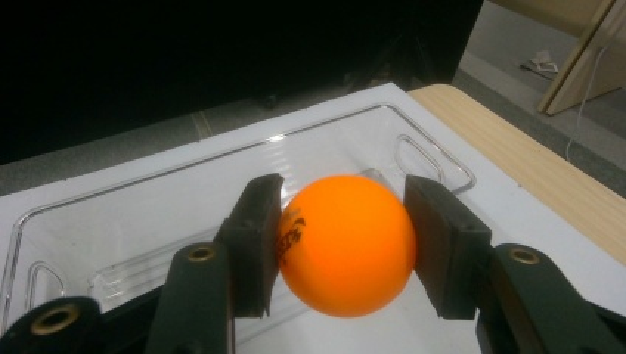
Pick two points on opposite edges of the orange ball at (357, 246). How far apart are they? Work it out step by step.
True size ≈ 3.6 cm
Endpoints: (276, 246), (415, 246)
Size in pixels = 415 − 276 = 139 px
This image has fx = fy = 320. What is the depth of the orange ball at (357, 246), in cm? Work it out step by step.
Depth = focal length × true size ÷ size in pixels = 320 × 3.6 ÷ 139 = 8.3 cm
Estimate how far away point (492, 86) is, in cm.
164.6
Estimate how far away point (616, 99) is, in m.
1.55
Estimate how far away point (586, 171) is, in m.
1.24
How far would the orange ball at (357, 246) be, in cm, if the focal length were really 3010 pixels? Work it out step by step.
Depth = focal length × true size ÷ size in pixels = 3010 × 3.6 ÷ 139 = 78.0 cm
